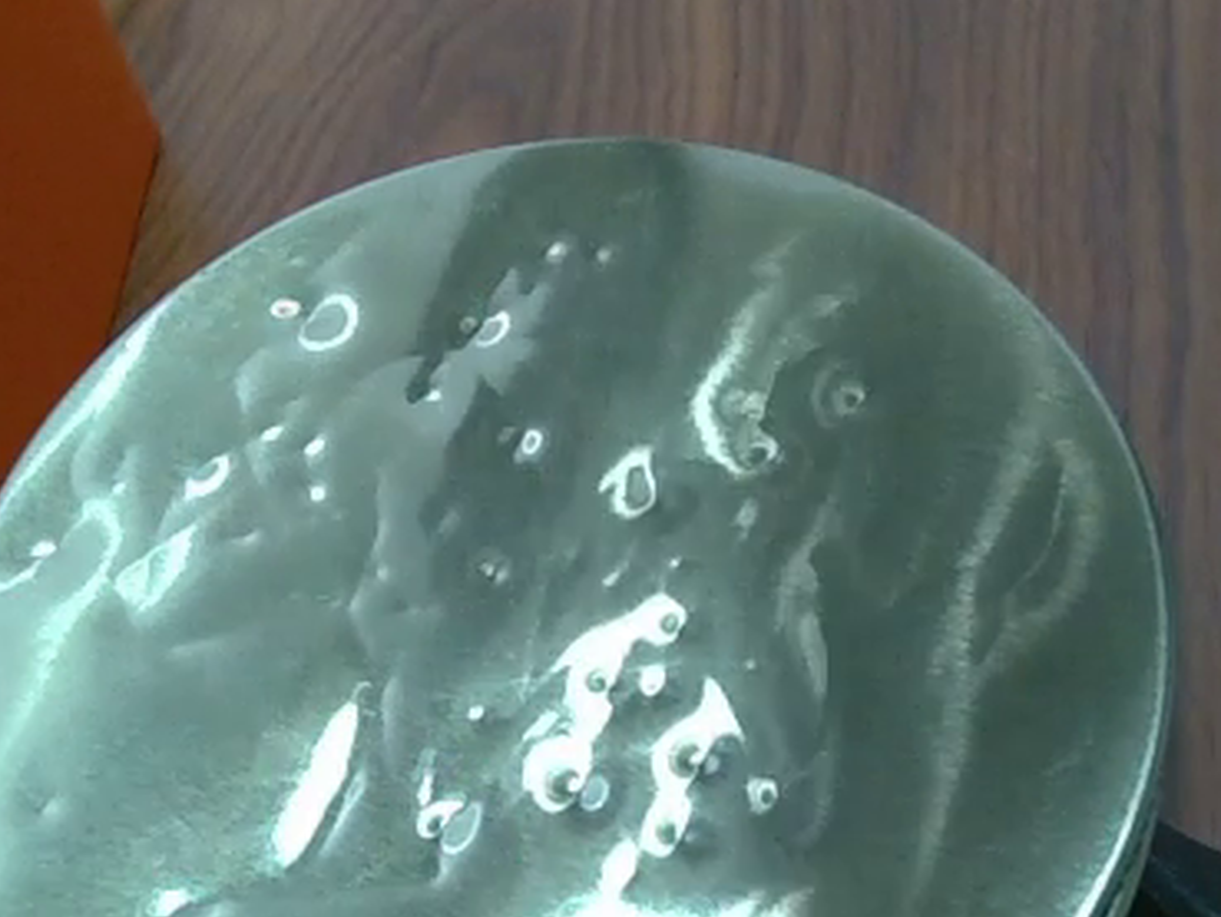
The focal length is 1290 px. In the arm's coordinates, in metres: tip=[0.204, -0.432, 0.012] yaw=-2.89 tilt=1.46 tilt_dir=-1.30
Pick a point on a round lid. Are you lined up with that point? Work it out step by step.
Round lid: at (554, 720)
Spot straight below the gripper: (631, 770)
Gap right in the image ≈ 0.005 m, ignoring height (the point only appears left of the landing spot because of the viewpoint)
Gap up in the image ≈ -0.028 m, ignoring height (the point only appears above the landing spot because of the viewpoint)
Image right, in the arm's axes = (cos(yaw), sin(yaw)) = (cos(-2.89), sin(-2.89)) = (-0.969, -0.249)
Image up, in the arm's axes = (-sin(yaw), cos(yaw)) = (0.249, -0.969)
Move = gap right × image right + gap up × image up = 0.005 × (-0.969, -0.249) + (-0.028) × (0.249, -0.969) = (-0.012, 0.026) m
Target = tip + move = (0.204, -0.432) + (-0.012, 0.026) = (0.192, -0.406) m
Distance to move = √((-0.012)² + 0.026²) = 0.029 m
Lined up (within 0.02 m)? 0.029 ≥ 0.02, so no
